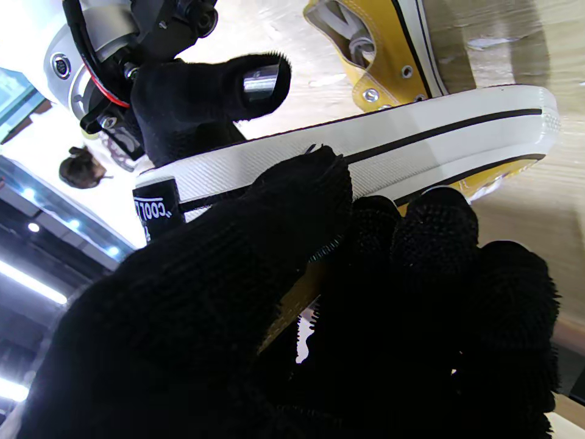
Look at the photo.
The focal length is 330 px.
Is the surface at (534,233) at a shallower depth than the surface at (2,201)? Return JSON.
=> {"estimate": true}
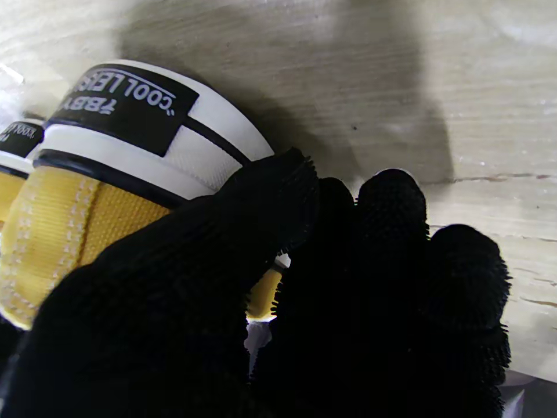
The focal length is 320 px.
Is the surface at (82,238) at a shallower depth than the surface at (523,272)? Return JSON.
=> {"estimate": true}
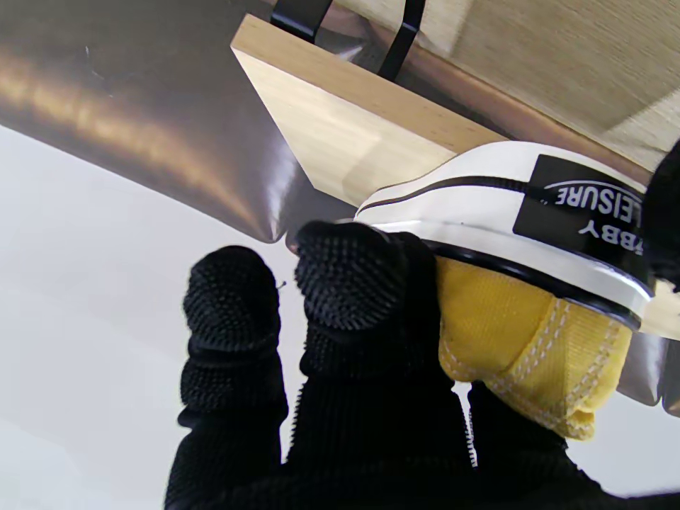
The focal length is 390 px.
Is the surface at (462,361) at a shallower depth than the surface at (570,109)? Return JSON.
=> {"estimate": true}
